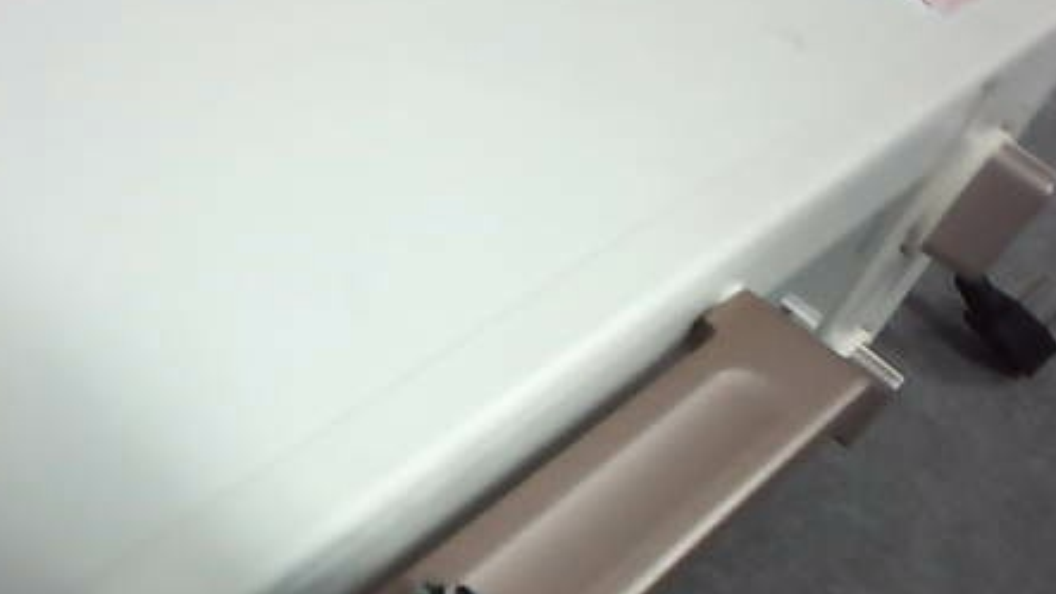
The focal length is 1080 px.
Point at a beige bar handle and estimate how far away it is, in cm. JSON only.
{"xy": [666, 480], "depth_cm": 15.7}
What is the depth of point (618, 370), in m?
0.166
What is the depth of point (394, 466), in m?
0.138
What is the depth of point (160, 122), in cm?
17.2
